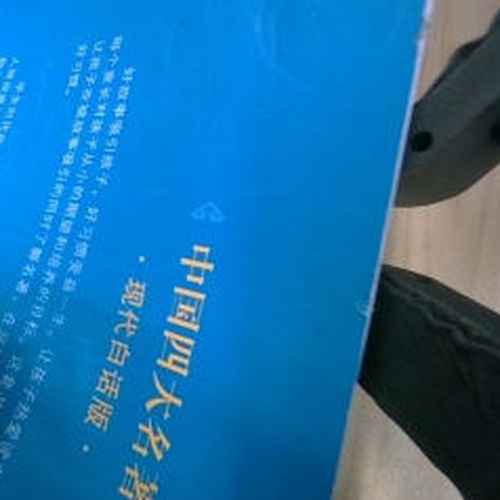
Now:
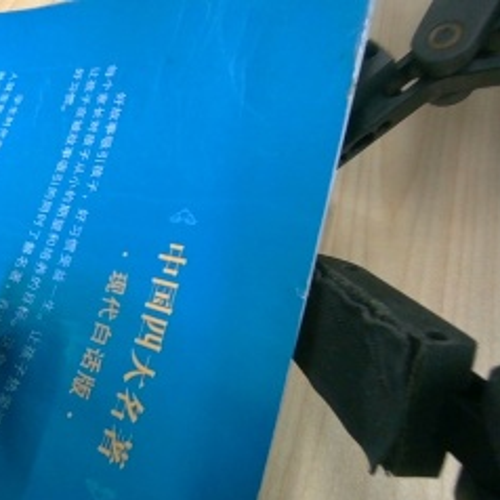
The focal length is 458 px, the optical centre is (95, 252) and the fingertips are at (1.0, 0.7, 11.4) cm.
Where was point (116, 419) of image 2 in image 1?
[139, 455]
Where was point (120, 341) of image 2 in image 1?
[141, 362]
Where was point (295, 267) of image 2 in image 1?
[353, 267]
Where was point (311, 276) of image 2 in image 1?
[376, 287]
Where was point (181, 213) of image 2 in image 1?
[205, 208]
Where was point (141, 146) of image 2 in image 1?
[155, 129]
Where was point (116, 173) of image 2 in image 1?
[128, 163]
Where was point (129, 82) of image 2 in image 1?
[137, 55]
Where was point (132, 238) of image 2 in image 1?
[149, 240]
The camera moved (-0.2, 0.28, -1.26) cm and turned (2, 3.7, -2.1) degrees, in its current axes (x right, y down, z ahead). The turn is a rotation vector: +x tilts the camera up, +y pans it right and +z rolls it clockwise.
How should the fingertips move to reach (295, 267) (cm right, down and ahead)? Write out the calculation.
In image 1: (353, 267)
Lens distortion: small
With the camera's turn undone = (353, 267) rotated by (-2, -3.7, 2.1) degrees = (315, 291)
Parallax in y = 291 - 267 = 24 px
Pixels from centre = 291 - 252 = 39 px
Depth = (focal length · move down - pixels from centre · move ahead) / parallax = (458 · 0.28 - 39 · (-1.26)) / 24 = (128.24 - (-49.14)) / 24 = 177.38 / 24 = 7.4 cm
Right of the camera = (x - centre x) · depth / focal length = (295 - 95) · 7.4 / 458 = 3.2 cm
Down from the camera = (y - centre y) · depth / focal length = (267 - 252) · 7.4 / 458 = 0.2 cm
Offset = (right, down, depth) - fingertips = (3.2, 0.2, 7.4) - (1.0, 0.7, 11.4) = (2.2, -0.5, -4.0) cm
Between the fingers? maybe
